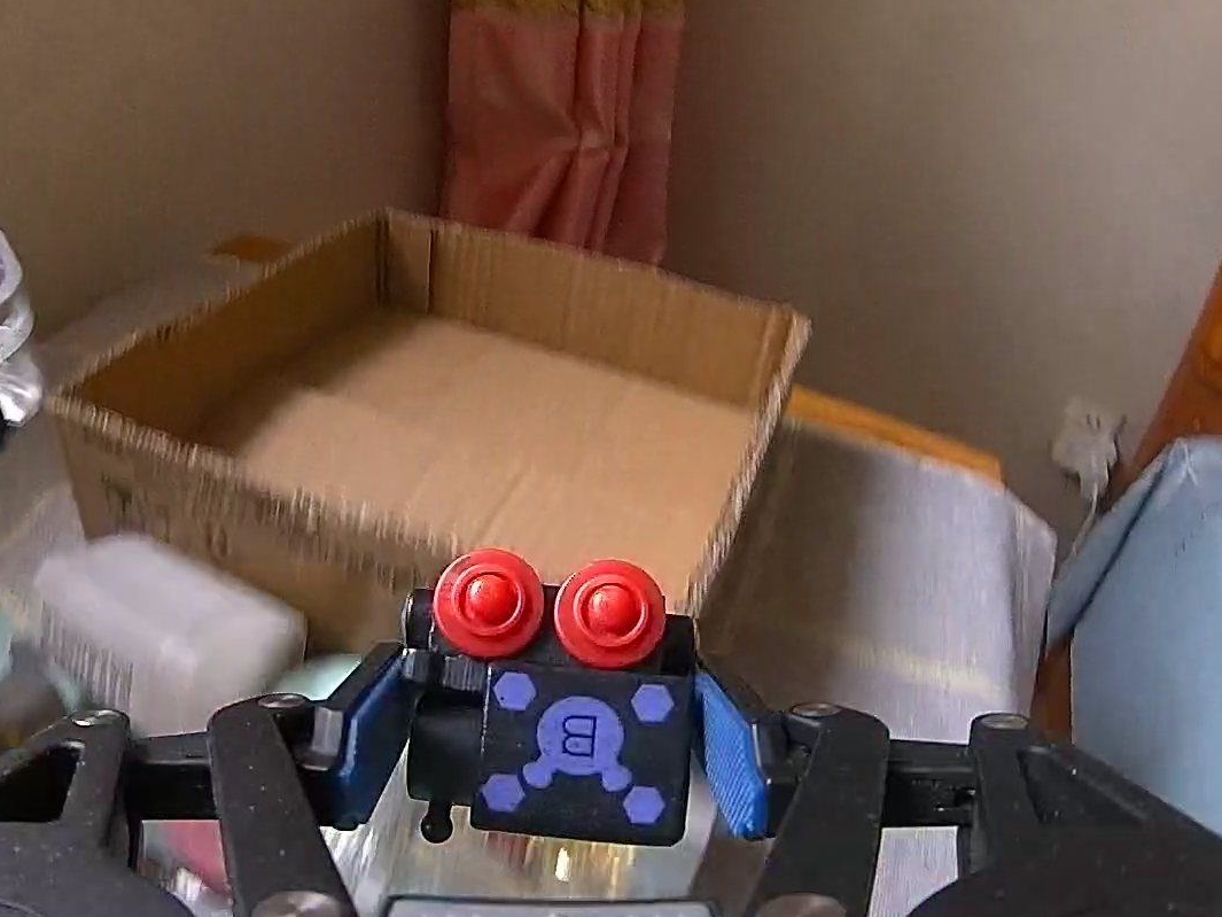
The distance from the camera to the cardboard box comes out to 43.3 cm.
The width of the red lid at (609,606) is 1.7 cm.
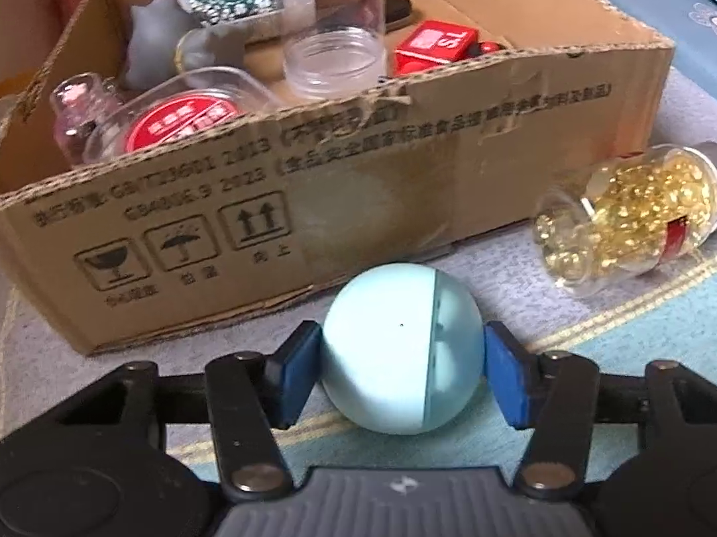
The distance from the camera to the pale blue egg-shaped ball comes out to 13.2 cm.
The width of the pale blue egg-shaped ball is 4.6 cm.
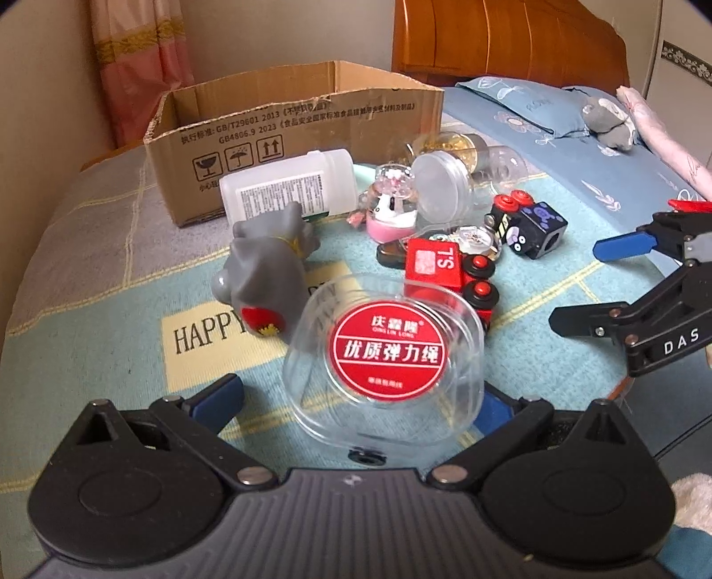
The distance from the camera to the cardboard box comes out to 19.0 cm.
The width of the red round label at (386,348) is 4.3 cm.
